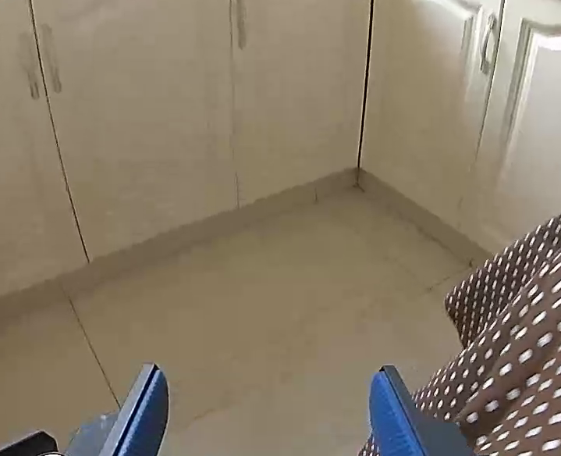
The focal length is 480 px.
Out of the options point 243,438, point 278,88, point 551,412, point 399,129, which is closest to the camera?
point 551,412

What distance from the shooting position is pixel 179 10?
93.2cm

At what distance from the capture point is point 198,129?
111.7 cm

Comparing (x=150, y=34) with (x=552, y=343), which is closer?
(x=552, y=343)

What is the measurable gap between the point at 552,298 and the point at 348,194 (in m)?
1.369

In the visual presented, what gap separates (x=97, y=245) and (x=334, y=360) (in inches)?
24.43

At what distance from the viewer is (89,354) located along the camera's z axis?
3.260 feet

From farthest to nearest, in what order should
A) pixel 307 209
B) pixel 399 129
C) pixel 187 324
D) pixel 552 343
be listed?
pixel 307 209, pixel 399 129, pixel 187 324, pixel 552 343

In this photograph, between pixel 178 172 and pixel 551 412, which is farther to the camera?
pixel 178 172

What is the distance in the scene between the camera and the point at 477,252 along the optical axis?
1.214m

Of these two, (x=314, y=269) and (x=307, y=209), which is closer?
(x=314, y=269)

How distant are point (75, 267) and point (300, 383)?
60.8 cm

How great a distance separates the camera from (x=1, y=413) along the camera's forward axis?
846 mm

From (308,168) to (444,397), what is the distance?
1150mm

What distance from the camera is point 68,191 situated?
99.6cm

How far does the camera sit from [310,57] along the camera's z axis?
119.6cm

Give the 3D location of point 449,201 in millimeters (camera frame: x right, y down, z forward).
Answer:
(453, -76, 1243)

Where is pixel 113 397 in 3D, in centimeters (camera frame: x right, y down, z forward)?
(-34.4, 34.6, 90.8)

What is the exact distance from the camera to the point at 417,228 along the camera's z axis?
4.581 ft

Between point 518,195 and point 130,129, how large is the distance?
90.2cm

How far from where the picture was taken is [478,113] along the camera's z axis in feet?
3.490

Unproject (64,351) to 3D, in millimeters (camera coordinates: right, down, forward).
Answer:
(-493, 278, 996)

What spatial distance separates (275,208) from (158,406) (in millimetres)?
1308
